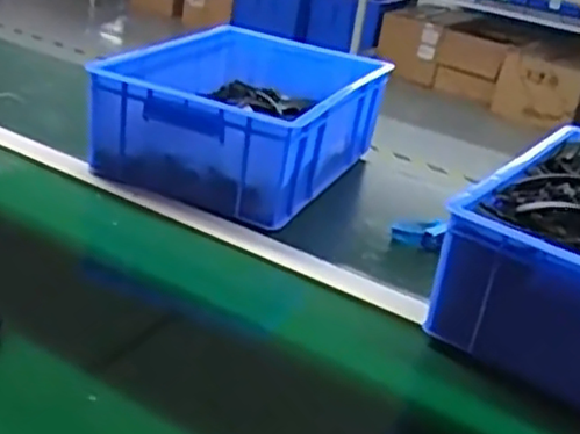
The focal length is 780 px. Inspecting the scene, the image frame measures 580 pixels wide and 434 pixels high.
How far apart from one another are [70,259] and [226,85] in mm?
403

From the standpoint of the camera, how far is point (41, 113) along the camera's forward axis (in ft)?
4.094

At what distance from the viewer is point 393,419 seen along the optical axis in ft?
2.686

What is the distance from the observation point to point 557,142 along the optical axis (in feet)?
3.086

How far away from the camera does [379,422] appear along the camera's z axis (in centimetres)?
84.1

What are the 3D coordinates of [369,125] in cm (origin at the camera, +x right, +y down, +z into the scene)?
(11.4, -13.3, 114.6)

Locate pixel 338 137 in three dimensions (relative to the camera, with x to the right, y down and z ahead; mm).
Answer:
(65, -107, 1062)

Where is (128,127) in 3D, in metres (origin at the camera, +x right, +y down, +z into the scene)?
(-0.198, -0.110, 0.950)

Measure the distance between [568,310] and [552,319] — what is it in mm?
17

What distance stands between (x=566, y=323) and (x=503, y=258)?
2.94 inches

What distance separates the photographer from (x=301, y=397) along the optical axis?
891 mm

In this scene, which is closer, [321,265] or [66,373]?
[66,373]

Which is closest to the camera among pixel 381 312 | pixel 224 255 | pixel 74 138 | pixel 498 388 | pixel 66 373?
pixel 66 373

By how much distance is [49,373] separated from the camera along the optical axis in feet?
2.192

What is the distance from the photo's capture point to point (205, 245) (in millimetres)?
968

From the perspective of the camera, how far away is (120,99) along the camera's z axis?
3.097 ft

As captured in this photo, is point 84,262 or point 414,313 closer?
point 414,313

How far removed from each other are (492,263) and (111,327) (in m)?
0.515

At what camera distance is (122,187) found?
100.1 centimetres

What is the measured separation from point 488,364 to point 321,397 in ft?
0.685

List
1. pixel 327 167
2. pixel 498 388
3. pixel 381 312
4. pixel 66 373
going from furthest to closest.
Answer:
pixel 327 167 → pixel 381 312 → pixel 498 388 → pixel 66 373

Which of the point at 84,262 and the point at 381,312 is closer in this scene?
the point at 381,312

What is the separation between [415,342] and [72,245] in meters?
0.451
